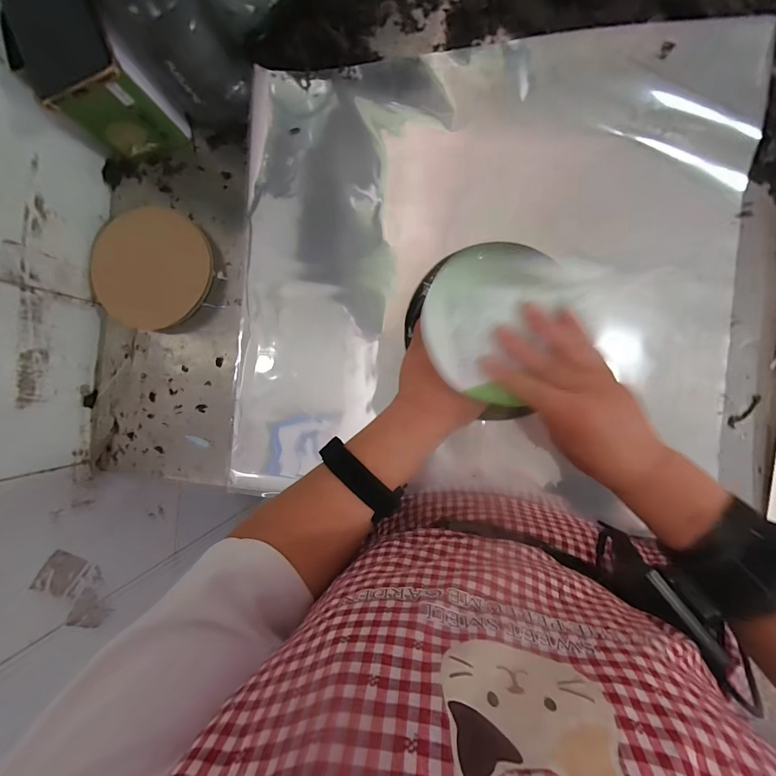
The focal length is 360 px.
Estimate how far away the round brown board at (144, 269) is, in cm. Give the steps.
Edge pixels: (89, 269), (215, 269)
Real span ≈ 14.7 cm
Span in pixels = 215 - 89 = 126 px
Depth = focal length × real span / span in pixels = 360 × 14.7 / 126 = 42.0 cm
